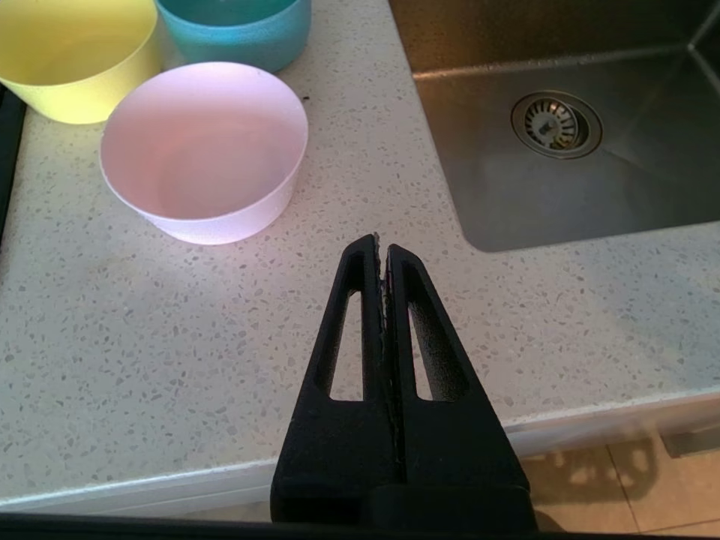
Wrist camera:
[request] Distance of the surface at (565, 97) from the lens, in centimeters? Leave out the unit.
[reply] 69.8
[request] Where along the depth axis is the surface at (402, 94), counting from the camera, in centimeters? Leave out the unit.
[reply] 36.5
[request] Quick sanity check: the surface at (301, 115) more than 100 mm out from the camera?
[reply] yes
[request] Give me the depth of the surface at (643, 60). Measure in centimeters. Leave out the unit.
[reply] 73.4
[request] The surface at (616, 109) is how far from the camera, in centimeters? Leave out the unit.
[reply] 69.1
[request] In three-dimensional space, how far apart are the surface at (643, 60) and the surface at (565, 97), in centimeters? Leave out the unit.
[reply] 14.6
